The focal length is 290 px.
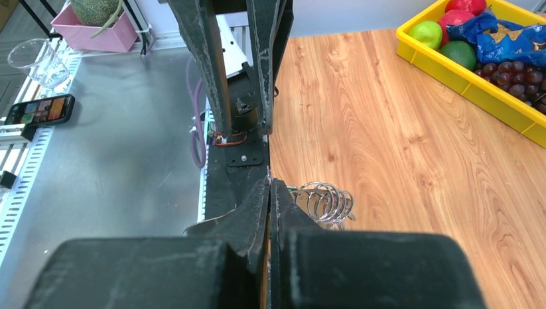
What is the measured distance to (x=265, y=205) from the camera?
0.10 meters

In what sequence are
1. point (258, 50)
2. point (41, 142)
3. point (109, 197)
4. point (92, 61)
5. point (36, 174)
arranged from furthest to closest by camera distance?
point (92, 61) → point (41, 142) → point (36, 174) → point (109, 197) → point (258, 50)

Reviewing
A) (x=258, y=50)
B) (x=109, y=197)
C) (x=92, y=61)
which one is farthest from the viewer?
(x=92, y=61)

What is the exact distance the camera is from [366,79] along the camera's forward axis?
2.053 ft

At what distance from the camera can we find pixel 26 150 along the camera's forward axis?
58.8 centimetres

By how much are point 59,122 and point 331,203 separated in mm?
598

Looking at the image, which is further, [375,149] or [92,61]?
[92,61]

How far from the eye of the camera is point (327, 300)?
0.098ft

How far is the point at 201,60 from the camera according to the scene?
12.2 cm

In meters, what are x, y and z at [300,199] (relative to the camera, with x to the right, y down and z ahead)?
(0.047, 0.076, 0.484)

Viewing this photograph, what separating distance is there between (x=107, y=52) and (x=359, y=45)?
63.3 cm

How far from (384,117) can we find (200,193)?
0.39 metres

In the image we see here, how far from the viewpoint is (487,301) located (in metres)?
0.41

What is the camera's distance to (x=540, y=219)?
46.0cm

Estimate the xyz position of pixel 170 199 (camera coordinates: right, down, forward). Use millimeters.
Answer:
(-185, 82, 514)

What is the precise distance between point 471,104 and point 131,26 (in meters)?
0.79

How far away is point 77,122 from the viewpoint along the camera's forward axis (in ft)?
2.02

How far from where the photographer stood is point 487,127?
1.791 feet

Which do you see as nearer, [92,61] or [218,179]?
[218,179]

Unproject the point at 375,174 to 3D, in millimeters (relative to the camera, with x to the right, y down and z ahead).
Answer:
(184, 37, 515)

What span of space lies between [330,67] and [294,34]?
0.17 m

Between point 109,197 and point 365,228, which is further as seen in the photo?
point 109,197

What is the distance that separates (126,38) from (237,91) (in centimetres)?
43.0
